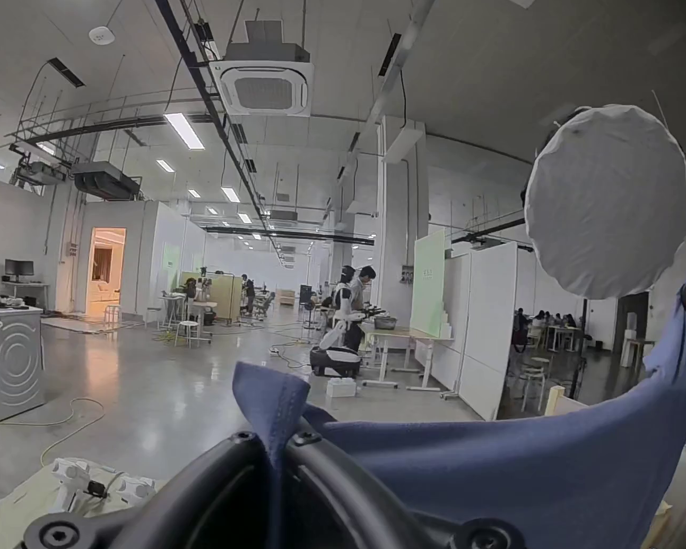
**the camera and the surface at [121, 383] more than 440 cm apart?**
No.

